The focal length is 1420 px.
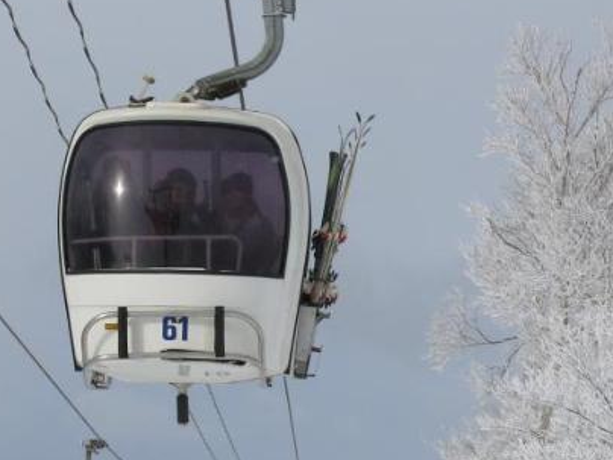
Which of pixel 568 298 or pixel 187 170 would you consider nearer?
pixel 187 170

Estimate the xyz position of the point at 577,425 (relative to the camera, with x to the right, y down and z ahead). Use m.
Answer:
(4.69, 3.41, 25.50)

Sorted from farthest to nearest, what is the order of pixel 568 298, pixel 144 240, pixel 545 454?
pixel 568 298 > pixel 545 454 > pixel 144 240

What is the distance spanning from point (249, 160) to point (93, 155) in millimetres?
1183

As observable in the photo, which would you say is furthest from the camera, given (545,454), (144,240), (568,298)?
(568,298)

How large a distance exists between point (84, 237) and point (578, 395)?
1600cm

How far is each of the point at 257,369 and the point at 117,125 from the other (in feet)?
7.17

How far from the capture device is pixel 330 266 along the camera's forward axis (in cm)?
1188

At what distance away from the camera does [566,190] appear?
101 ft

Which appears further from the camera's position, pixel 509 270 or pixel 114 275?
pixel 509 270

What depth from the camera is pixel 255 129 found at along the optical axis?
10791mm

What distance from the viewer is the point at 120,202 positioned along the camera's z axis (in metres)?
10.5

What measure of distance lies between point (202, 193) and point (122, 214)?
0.62 m

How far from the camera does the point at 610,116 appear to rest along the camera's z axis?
3081 cm

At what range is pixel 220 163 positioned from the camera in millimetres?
10650

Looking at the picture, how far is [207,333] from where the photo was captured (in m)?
10.6

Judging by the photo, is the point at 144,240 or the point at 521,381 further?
the point at 521,381

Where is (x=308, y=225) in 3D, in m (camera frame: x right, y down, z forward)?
(0.01, -0.04, 11.13)

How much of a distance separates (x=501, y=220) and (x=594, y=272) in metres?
2.18

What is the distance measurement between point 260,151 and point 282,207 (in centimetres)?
46

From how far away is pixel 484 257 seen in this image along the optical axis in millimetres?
30904

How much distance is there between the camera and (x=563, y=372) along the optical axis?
25.4 m

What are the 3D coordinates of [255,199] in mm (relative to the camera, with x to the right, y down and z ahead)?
(-387, -229, 10713)
